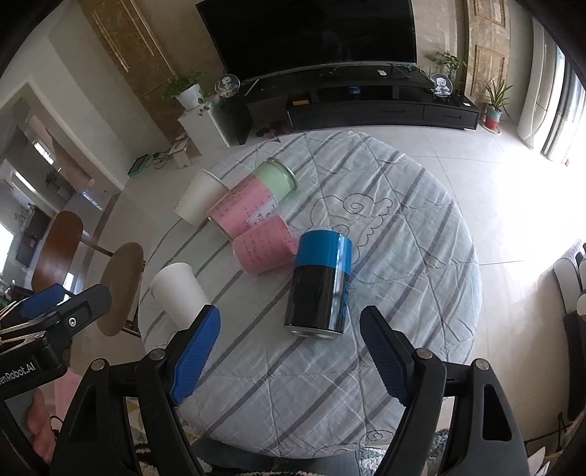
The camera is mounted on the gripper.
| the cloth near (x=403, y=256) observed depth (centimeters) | 26 |
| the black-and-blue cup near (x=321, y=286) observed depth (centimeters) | 22 |
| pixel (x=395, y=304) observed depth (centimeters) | 24 |
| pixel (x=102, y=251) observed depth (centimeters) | 90 |
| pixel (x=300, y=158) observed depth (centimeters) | 39 |
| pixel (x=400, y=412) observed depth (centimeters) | 18 |
